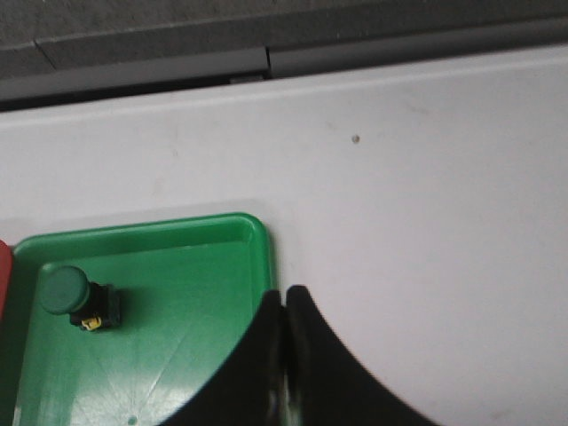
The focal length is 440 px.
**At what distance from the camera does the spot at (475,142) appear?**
46.2 centimeters

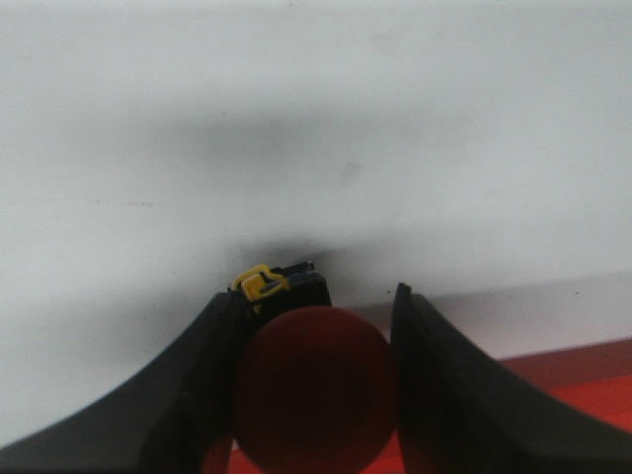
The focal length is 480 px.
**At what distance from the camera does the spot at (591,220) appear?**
21.9 centimeters

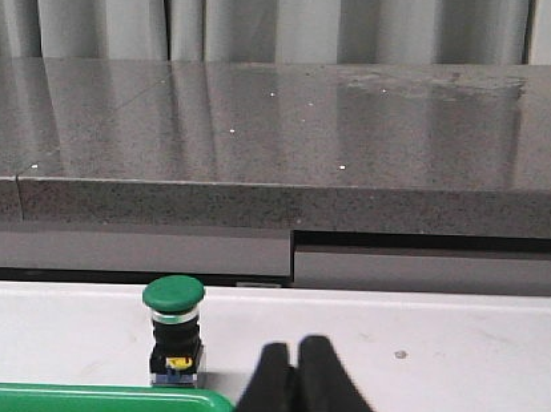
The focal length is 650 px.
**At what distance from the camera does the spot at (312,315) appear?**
52.2 centimeters

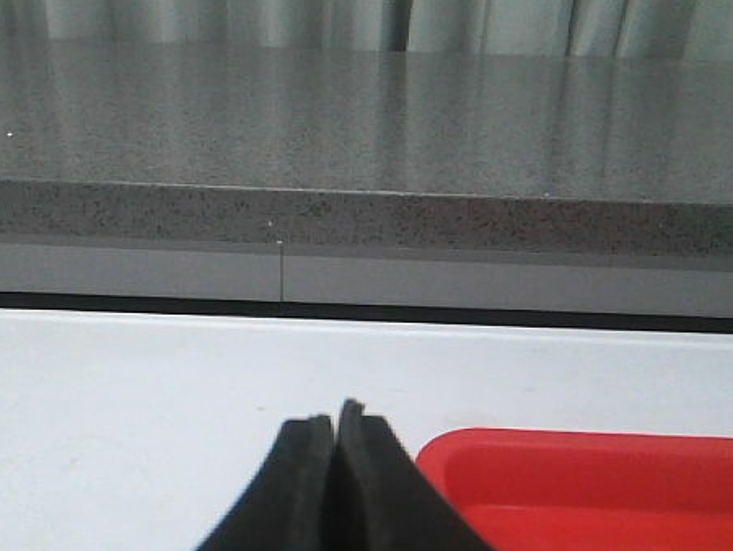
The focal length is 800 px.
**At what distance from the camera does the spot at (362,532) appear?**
8.9 centimeters

